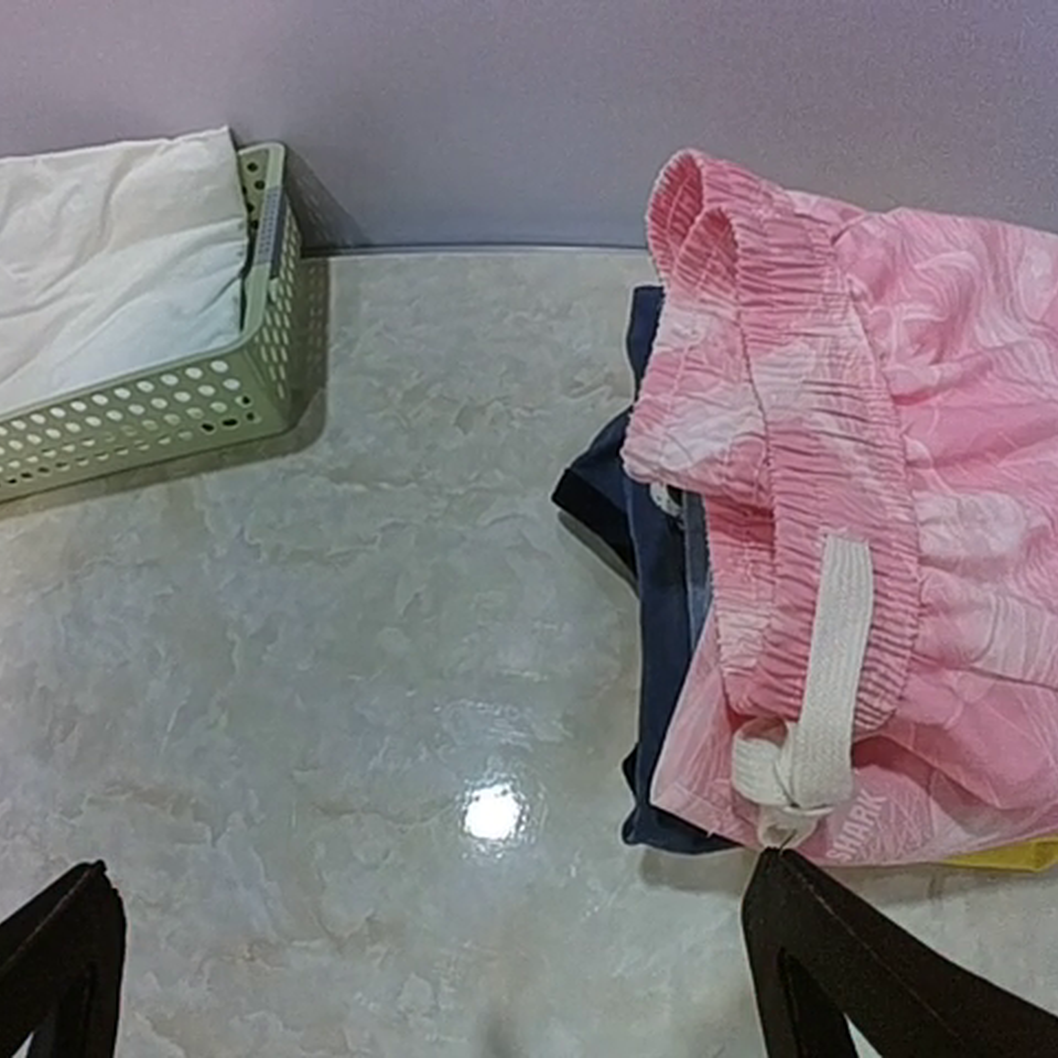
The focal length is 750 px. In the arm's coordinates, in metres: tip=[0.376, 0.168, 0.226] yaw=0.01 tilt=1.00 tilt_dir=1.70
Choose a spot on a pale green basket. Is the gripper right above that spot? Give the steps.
Pale green basket: at (230, 395)
Going straight down, the gripper lands at: (543, 930)
Gap right in the picture ≈ -0.140 m
Gap up in the picture ≈ 0.266 m
Picture right, in the arm's axes = (cos(yaw), sin(yaw)) = (cos(0.01), sin(0.01)) = (1.000, 0.010)
Picture up, in the arm's axes = (-sin(yaw), cos(yaw)) = (-0.010, 1.000)
Move = gap right × picture right + gap up × picture up = -0.140 × (1.000, 0.010) + 0.266 × (-0.010, 1.000) = (-0.143, 0.265) m
Goal = tip + move = (0.376, 0.168) + (-0.143, 0.265) = (0.233, 0.433) m
Length of the move = √((-0.143)² + 0.265²) = 0.301 m
Lined up (within 0.02 m)? 0.301 ≥ 0.02, so no
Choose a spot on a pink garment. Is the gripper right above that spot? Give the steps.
Pink garment: at (900, 380)
Going straight down, the gripper lands at: (543, 930)
Gap right in the picture ≈ 0.128 m
Gap up in the picture ≈ 0.126 m
Picture right, in the arm's axes = (cos(yaw), sin(yaw)) = (cos(0.01), sin(0.01)) = (1.000, 0.010)
Picture up, in the arm's axes = (-sin(yaw), cos(yaw)) = (-0.010, 1.000)
Move = gap right × picture right + gap up × picture up = 0.128 × (1.000, 0.010) + 0.126 × (-0.010, 1.000) = (0.127, 0.127) m
Goal = tip + move = (0.376, 0.168) + (0.127, 0.127) = (0.503, 0.295) m
Length of the move = √(0.127² + 0.127²) = 0.180 m
Lined up (within 0.02 m)? 0.180 ≥ 0.02, so no
